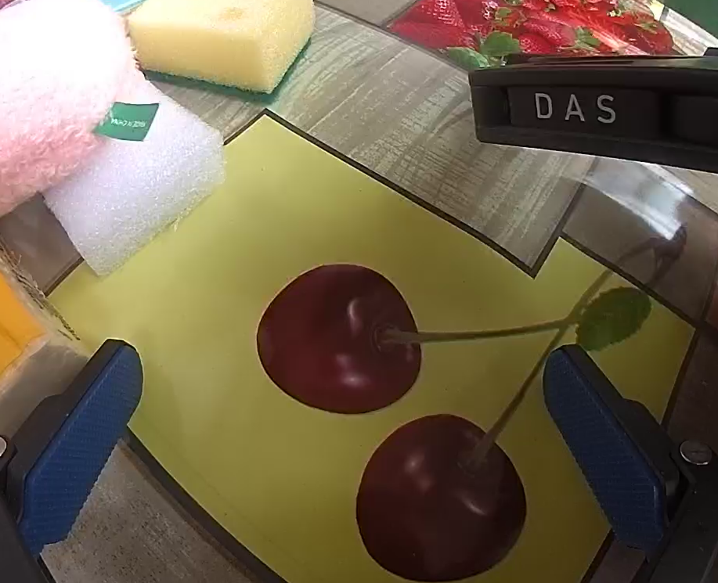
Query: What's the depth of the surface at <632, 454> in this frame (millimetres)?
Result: around 70 mm
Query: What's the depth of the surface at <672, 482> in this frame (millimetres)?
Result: around 62 mm
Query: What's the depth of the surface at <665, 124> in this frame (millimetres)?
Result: around 69 mm
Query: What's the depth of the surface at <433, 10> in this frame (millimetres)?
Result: around 174 mm
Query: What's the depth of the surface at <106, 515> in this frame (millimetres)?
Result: around 94 mm
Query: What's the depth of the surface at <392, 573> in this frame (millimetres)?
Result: around 91 mm
